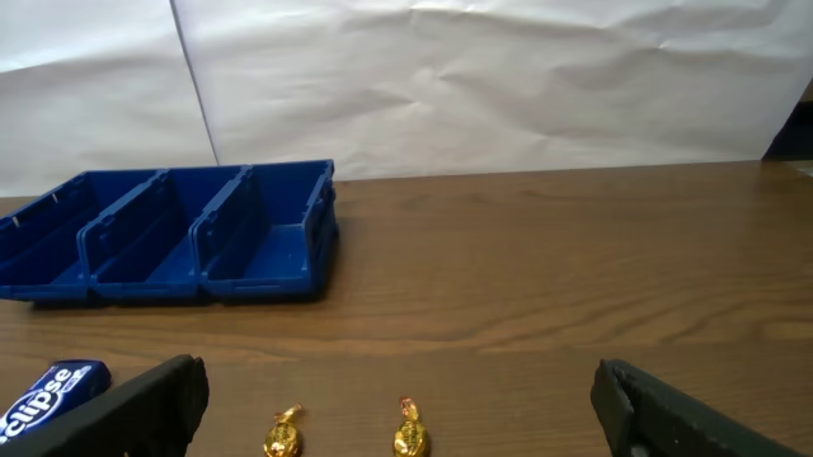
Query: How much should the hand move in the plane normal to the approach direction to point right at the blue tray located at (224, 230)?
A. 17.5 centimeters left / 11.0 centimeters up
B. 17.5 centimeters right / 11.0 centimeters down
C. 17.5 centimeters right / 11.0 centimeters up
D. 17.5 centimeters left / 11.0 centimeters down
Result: D. 17.5 centimeters left / 11.0 centimeters down
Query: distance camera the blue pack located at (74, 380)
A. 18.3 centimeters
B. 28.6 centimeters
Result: B. 28.6 centimeters
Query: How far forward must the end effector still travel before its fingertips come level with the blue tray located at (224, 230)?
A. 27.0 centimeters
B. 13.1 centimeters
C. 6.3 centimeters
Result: A. 27.0 centimeters
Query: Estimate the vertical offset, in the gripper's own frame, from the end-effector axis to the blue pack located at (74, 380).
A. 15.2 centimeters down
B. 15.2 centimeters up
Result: A. 15.2 centimeters down
